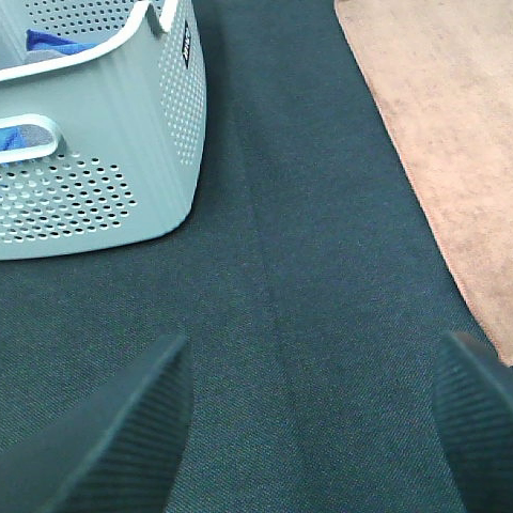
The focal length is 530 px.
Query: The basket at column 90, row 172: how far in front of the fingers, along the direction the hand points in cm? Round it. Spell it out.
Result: twenty-nine centimetres
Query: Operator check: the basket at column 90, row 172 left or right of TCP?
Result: left
